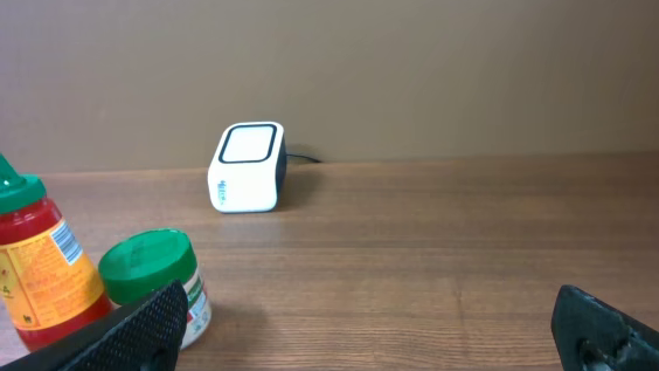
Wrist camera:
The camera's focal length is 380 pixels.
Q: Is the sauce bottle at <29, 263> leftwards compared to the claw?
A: yep
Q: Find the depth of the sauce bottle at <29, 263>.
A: Its depth is about 263mm.
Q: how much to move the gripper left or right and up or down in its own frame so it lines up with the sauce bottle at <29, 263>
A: It's 239mm left and 102mm down in the gripper's frame.
